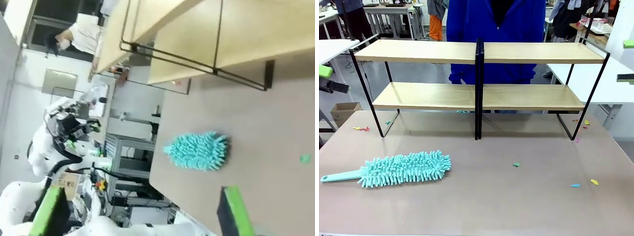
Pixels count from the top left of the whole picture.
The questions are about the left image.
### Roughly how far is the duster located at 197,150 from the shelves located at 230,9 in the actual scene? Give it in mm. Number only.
402

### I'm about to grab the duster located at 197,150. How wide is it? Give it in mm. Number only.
106

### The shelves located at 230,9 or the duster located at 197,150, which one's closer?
shelves

